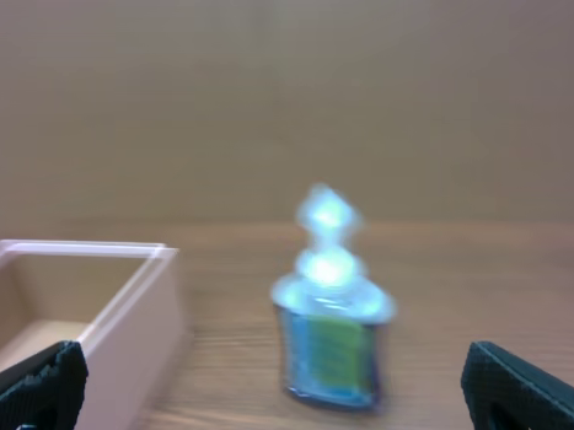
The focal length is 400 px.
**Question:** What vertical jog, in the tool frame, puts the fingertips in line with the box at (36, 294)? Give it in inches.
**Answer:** Move the gripper 7.3 in down.

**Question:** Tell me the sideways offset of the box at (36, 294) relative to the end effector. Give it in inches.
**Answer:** It's 10.2 in to the left.

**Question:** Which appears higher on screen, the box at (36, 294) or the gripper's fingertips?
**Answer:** The box at (36, 294) is higher in the photo.

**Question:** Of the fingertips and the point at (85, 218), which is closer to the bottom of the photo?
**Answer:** The fingertips are closer to the bottom edge than the point at (85, 218).

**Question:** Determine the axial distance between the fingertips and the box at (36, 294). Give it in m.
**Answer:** I'd say 0.288 m.

